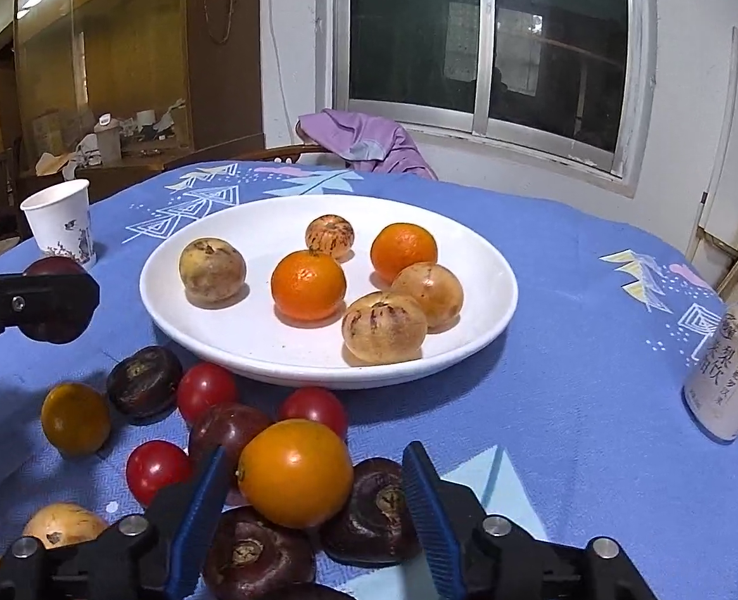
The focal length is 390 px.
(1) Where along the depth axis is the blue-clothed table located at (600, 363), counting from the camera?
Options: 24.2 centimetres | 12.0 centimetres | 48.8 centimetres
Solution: 24.2 centimetres
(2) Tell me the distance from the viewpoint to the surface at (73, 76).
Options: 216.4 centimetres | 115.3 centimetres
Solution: 115.3 centimetres
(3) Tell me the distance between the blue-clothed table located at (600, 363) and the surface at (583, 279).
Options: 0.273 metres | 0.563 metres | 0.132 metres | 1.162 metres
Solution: 0.132 metres
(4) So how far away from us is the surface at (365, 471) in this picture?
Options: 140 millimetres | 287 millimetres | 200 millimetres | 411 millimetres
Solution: 140 millimetres
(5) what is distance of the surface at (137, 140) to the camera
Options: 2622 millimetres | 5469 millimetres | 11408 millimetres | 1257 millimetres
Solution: 1257 millimetres
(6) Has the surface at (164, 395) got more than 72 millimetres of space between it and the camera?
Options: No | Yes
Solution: Yes
